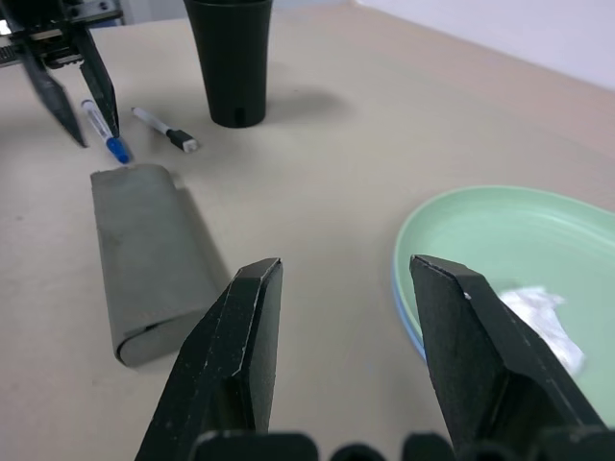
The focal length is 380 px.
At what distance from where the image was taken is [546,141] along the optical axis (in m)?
0.394

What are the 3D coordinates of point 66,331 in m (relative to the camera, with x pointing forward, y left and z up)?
(0.209, 0.131, -0.058)

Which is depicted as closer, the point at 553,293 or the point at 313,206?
the point at 553,293

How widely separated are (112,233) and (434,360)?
204mm

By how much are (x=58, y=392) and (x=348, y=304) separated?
0.517 ft

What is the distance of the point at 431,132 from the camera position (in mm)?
395

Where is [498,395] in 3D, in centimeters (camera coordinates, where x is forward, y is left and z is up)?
(6.3, -3.3, -2.8)

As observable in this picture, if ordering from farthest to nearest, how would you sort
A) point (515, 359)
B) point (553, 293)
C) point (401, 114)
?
point (401, 114) → point (553, 293) → point (515, 359)

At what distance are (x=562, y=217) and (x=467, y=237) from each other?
2.97 inches

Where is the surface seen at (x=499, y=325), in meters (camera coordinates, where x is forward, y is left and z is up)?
(0.067, -0.035, -0.017)

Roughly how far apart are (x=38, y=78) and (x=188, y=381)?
30.2 cm

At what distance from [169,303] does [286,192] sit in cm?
14.5

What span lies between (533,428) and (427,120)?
0.397m

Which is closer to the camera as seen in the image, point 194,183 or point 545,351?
point 545,351

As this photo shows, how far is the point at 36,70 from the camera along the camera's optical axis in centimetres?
27.1

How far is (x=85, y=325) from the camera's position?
21.3 cm

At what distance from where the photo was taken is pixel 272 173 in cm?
32.8

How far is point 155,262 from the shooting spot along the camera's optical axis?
0.212 meters

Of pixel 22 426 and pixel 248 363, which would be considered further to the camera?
pixel 22 426

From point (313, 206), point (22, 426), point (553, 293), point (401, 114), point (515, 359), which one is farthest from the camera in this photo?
point (401, 114)

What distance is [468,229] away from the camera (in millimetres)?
261

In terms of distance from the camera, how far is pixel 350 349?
20.5 cm

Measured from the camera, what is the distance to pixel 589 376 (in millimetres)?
194
